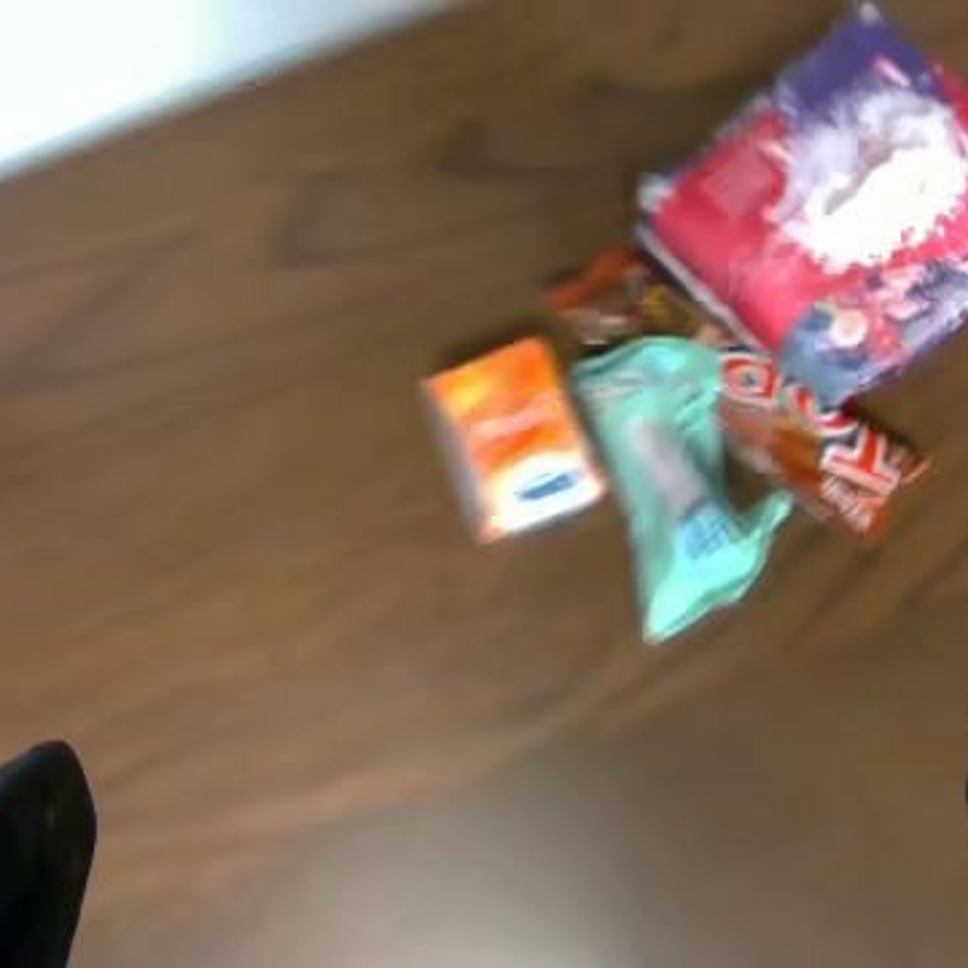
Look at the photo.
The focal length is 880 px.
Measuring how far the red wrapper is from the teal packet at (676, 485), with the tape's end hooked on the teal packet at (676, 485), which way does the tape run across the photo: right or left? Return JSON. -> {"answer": "right"}
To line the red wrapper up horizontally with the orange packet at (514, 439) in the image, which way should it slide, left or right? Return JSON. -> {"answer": "left"}
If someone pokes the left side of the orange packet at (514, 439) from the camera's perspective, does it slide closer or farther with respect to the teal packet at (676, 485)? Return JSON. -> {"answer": "closer"}
